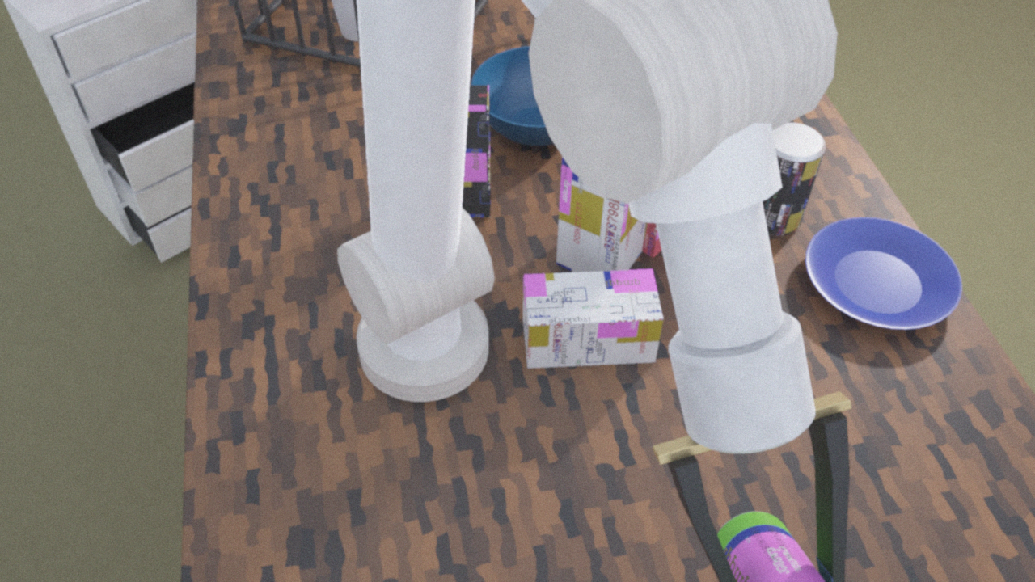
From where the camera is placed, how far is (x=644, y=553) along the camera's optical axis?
0.840 metres

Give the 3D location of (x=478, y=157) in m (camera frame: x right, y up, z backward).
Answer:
(-0.044, 0.150, -1.050)

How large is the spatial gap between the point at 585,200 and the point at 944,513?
1.497 feet

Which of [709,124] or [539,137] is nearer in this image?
[709,124]

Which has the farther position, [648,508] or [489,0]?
[489,0]

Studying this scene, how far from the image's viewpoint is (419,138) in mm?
691

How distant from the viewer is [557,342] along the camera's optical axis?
944 millimetres

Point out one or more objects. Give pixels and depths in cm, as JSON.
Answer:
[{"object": "can", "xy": [795, 176], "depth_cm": 103.0}]

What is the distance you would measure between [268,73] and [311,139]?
0.541ft

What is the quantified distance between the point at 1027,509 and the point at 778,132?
456mm

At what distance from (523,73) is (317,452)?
60.4cm

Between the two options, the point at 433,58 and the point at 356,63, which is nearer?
the point at 433,58

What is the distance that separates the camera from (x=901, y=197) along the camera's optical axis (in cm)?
236.4

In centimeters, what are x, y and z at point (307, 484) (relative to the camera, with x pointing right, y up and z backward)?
(-19.8, -18.3, -88.3)

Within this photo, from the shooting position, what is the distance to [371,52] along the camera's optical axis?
64.0 cm

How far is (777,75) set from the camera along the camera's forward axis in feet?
1.439

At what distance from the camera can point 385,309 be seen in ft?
2.738

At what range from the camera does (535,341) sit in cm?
94.1
